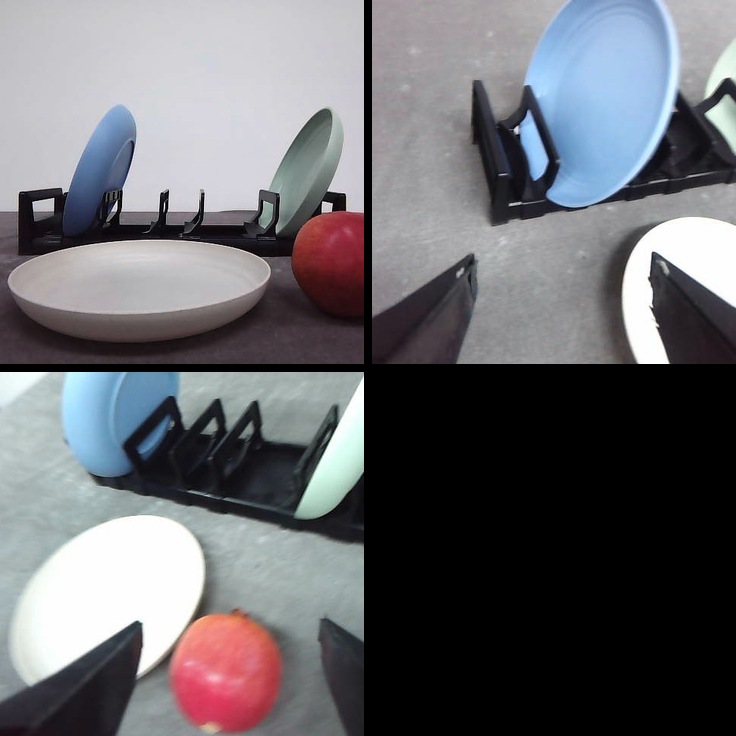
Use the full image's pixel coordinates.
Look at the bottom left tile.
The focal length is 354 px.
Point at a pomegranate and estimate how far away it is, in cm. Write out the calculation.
Location: (225, 672)
Edge pixels: (169, 682), (281, 664)
Span in pixels = √((281 - 169)² + (682 - 664)²) = 113 px
Real span ≈ 7.7 cm
Distance = focal length · real span / span in pixels = 354 · 7.7 / 113 = 24.1 cm
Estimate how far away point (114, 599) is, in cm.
37.3
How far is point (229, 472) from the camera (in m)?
0.397
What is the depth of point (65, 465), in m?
0.569
